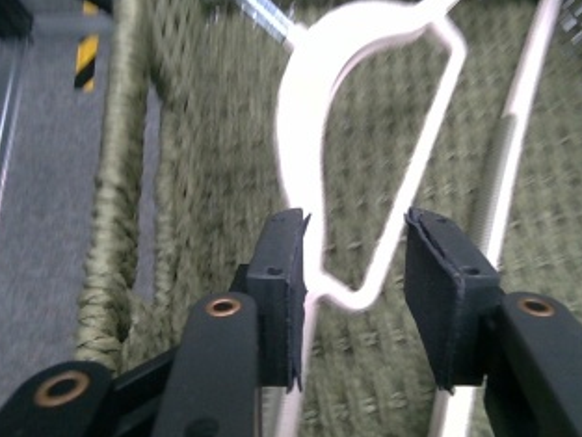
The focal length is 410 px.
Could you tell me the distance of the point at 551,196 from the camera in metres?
0.218

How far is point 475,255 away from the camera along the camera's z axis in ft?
0.263

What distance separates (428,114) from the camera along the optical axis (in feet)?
0.791

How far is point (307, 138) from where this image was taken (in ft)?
0.481

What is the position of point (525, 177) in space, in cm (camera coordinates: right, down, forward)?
(13.5, -2.4, 22.3)

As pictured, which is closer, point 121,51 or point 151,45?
point 121,51

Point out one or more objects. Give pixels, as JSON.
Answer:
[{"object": "basket hanger", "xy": [330, 136]}]

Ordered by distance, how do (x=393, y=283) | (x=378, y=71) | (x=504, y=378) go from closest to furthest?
(x=504, y=378) < (x=393, y=283) < (x=378, y=71)

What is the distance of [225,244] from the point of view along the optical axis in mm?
210

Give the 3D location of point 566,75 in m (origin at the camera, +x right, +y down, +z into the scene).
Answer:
(0.181, -0.094, 0.253)

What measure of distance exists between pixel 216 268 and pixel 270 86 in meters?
0.119

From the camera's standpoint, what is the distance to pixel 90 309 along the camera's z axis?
0.283 feet

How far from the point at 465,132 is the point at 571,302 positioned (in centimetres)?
10.9

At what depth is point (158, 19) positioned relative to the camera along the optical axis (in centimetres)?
14.5

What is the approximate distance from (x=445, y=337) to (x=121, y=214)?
7.4 centimetres

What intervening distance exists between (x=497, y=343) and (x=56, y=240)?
98.5 cm

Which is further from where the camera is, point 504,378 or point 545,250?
point 545,250

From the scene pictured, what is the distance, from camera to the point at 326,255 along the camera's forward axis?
0.207 m
